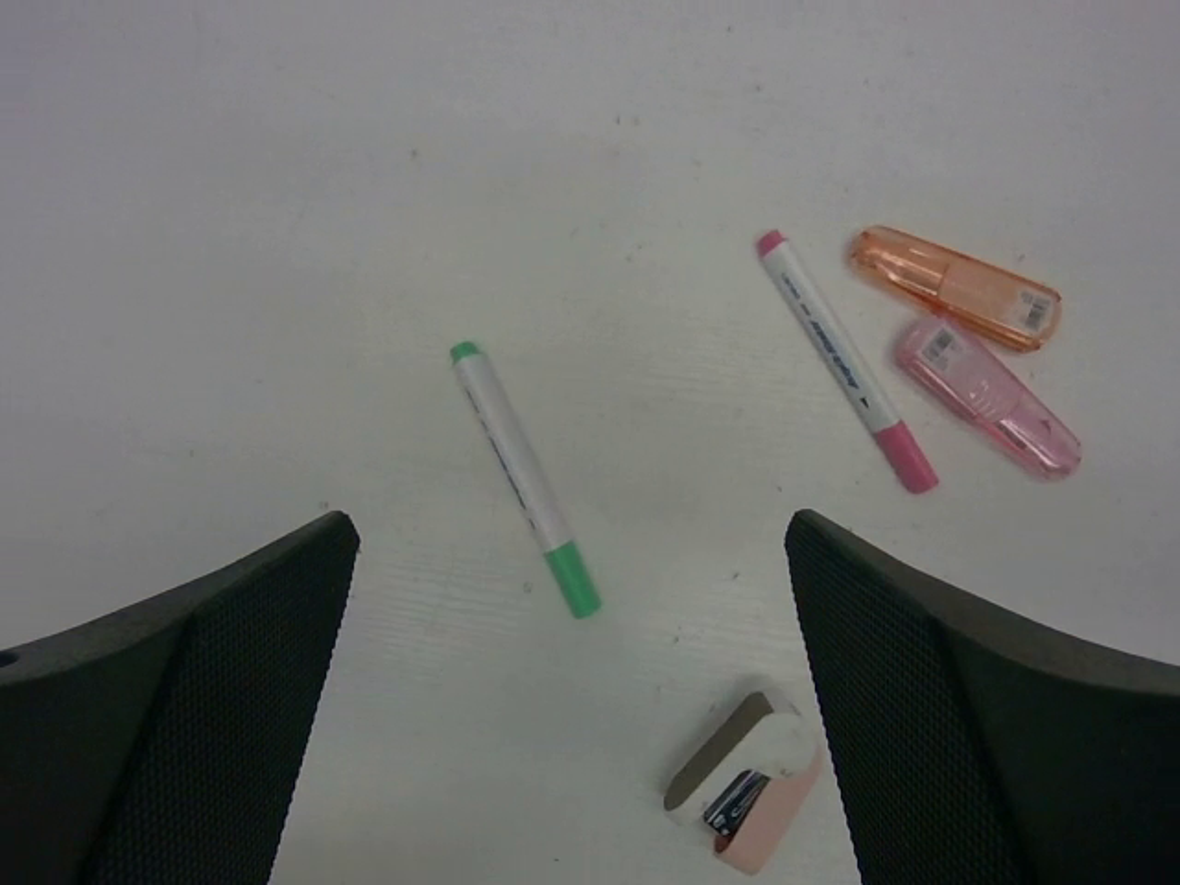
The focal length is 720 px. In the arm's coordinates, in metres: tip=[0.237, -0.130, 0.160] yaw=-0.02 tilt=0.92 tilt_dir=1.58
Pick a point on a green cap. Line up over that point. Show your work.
Green cap: pixel (566, 566)
Spot straight below the gripper: (591, 535)
Error right in the picture ≈ -0.010 m
Error up in the picture ≈ -0.013 m
Picture right, in the arm's axes = (cos(yaw), sin(yaw)) = (cos(-0.02), sin(-0.02)) = (1.000, -0.020)
Picture up, in the arm's axes = (-sin(yaw), cos(yaw)) = (0.020, 1.000)
Move = error right × picture right + error up × picture up = -0.010 × (1.000, -0.020) + (-0.013) × (0.020, 1.000) = (-0.010, -0.013) m
Goal = tip + move = (0.237, -0.130) + (-0.010, -0.013) = (0.227, -0.143) m
Length of the move = √((-0.010)² + (-0.013)²) = 0.016 m
Lined up to begin with (within 0.02 m)? 0.016 < 0.02, so yes
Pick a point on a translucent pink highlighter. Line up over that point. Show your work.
Translucent pink highlighter: pixel (948, 360)
Spot straight below the gripper: (591, 535)
Error right in the picture ≈ 0.143 m
Error up in the picture ≈ 0.070 m
Picture right, in the arm's axes = (cos(yaw), sin(yaw)) = (cos(-0.02), sin(-0.02)) = (1.000, -0.020)
Picture up, in the arm's axes = (-sin(yaw), cos(yaw)) = (0.020, 1.000)
Move = error right × picture right + error up × picture up = 0.143 × (1.000, -0.020) + 0.070 × (0.020, 1.000) = (0.144, 0.067) m
Goal = tip + move = (0.237, -0.130) + (0.144, 0.067) = (0.381, -0.063) m
Length of the move = √(0.144² + 0.067²) = 0.159 m
Lined up to begin with (within 0.02 m)? 0.159 ≥ 0.02, so no
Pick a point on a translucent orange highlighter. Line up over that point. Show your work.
Translucent orange highlighter: pixel (1002, 305)
Spot straight below the gripper: (591, 535)
Error right in the picture ≈ 0.164 m
Error up in the picture ≈ 0.091 m
Picture right, in the arm's axes = (cos(yaw), sin(yaw)) = (cos(-0.02), sin(-0.02)) = (1.000, -0.020)
Picture up, in the arm's axes = (-sin(yaw), cos(yaw)) = (0.020, 1.000)
Move = error right × picture right + error up × picture up = 0.164 × (1.000, -0.020) + 0.091 × (0.020, 1.000) = (0.166, 0.088) m
Goal = tip + move = (0.237, -0.130) + (0.166, 0.088) = (0.403, -0.042) m
Length of the move = √(0.166² + 0.088²) = 0.188 m
Lined up to begin with (within 0.02 m)? 0.188 ≥ 0.02, so no
